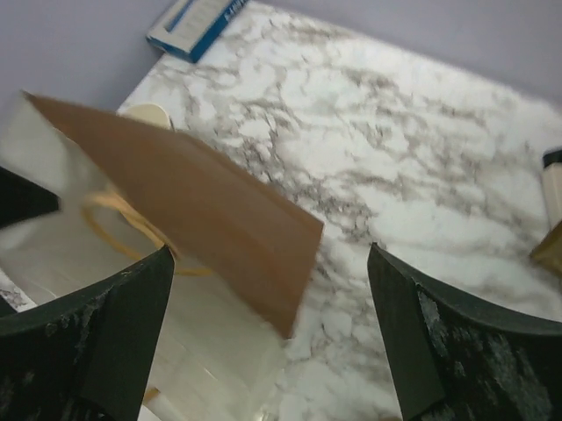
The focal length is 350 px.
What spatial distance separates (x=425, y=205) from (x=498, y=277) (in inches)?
5.16

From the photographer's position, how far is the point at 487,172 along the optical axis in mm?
496

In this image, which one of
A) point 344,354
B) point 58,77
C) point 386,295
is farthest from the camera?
point 58,77

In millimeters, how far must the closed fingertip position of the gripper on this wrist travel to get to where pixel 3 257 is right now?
186

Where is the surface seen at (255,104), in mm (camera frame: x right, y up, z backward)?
(-48, 188, -601)

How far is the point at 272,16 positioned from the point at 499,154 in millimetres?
482

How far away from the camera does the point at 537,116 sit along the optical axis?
51.4 cm

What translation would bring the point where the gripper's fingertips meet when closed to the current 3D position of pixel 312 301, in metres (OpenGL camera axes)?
(0.046, -0.102, -0.324)

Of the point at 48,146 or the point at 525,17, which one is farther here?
the point at 525,17

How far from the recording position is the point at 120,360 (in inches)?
4.01

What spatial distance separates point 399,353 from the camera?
112 mm

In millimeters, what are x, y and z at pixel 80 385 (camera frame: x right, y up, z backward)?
(-49, -42, -82)

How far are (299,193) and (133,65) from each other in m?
0.44

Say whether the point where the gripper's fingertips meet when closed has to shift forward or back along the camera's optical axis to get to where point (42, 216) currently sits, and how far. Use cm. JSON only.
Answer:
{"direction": "forward", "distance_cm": 7.9}

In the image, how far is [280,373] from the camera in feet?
1.47

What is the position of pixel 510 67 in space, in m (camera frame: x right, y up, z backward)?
(0.347, 0.221, -0.520)

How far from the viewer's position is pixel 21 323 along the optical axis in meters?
0.07

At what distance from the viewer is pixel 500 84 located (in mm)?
542

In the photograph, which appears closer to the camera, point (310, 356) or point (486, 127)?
point (310, 356)

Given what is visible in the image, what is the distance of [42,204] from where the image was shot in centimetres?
22.6

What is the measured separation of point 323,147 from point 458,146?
204mm

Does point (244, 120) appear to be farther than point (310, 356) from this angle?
Yes

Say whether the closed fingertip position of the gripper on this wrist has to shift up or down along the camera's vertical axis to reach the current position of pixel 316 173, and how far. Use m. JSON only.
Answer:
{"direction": "up", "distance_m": 0.081}

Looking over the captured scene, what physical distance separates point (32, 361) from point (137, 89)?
0.69m

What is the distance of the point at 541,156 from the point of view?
0.49 metres

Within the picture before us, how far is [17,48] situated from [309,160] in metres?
0.46

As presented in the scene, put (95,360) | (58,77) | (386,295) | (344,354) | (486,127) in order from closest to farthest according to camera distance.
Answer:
(95,360) → (386,295) → (344,354) → (486,127) → (58,77)
